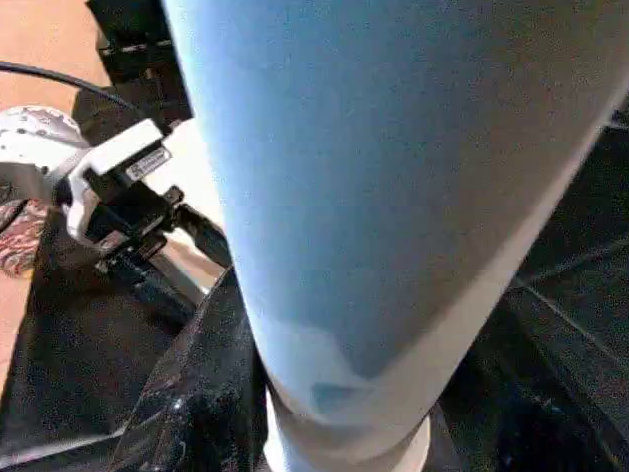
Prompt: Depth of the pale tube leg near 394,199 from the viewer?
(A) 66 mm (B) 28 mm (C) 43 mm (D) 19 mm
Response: (C)

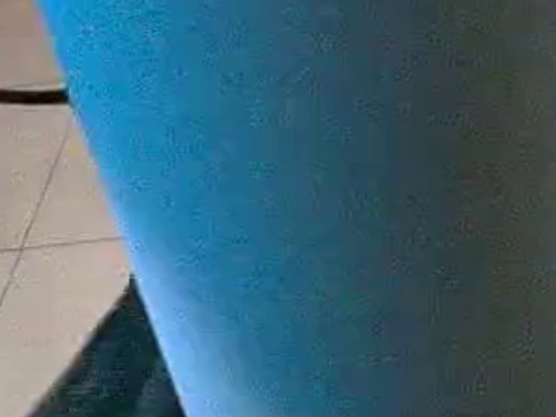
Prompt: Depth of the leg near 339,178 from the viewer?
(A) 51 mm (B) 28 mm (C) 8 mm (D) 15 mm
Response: (A)

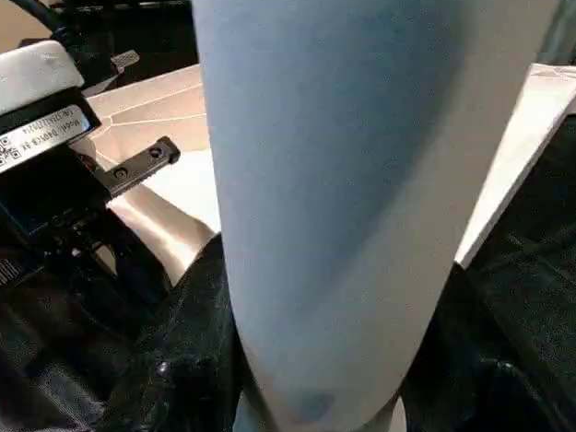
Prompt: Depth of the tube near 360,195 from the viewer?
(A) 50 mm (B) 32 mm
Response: (A)

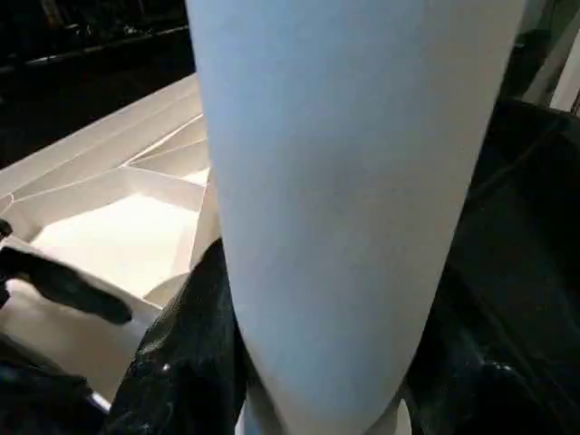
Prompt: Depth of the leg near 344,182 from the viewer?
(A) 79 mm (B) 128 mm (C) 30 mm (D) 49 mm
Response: (D)

